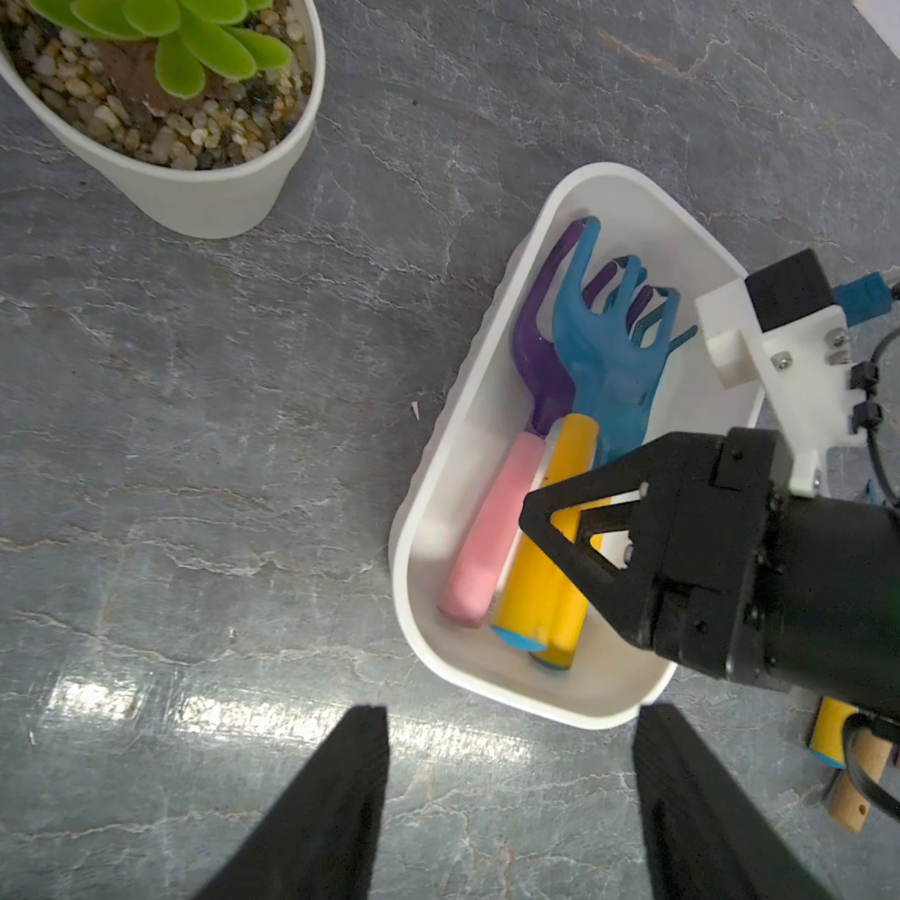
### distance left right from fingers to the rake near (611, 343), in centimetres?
5.7 cm right, more or less.

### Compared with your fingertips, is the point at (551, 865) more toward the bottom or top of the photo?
The point at (551, 865) is closer to the bottom edge than the fingertips.

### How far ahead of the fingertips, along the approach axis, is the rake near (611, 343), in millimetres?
199 mm forward.

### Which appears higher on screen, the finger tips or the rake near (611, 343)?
The rake near (611, 343) is higher in the image.

